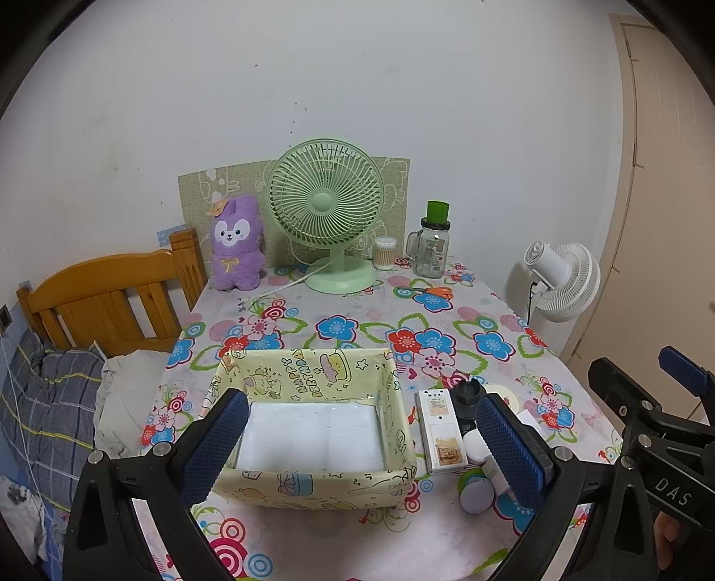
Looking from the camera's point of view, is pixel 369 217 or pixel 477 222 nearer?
pixel 369 217

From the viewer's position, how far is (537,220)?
79.7 centimetres

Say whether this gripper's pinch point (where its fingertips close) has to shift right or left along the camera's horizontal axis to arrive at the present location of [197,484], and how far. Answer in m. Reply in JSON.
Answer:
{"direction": "left", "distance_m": 0.050}

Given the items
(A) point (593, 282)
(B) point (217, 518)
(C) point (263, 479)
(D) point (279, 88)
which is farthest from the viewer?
(A) point (593, 282)

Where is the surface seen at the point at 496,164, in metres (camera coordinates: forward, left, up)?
(0.665, -0.410, 0.444)

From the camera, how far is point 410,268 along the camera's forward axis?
714 mm

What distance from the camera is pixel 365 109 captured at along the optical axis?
0.532 meters

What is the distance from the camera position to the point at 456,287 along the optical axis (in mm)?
635

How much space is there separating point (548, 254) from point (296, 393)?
0.802 meters

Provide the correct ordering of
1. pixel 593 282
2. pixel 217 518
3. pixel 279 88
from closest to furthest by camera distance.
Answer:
1. pixel 217 518
2. pixel 279 88
3. pixel 593 282

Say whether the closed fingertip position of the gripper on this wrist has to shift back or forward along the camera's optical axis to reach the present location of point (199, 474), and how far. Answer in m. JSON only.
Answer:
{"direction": "back", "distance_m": 0.067}

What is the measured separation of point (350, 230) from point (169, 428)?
17.75 inches

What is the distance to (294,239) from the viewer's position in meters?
0.520

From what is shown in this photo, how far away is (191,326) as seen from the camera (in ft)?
1.603

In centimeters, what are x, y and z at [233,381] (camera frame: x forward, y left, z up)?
(29.2, 14.9, -8.1)

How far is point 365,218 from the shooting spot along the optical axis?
1.587ft

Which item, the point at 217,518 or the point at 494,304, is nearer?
the point at 217,518

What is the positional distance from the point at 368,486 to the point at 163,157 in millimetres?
775

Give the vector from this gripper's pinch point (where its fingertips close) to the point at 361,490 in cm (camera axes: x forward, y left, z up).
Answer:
(5.6, -0.2, -10.6)

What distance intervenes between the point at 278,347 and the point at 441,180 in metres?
0.601

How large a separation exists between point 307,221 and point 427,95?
479 mm

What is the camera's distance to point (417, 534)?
208 millimetres

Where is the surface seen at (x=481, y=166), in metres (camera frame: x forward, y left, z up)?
(0.663, -0.352, 0.425)

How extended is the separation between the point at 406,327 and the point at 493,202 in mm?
548

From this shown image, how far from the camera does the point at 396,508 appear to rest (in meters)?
0.236

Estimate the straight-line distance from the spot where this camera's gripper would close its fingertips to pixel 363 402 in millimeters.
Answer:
227
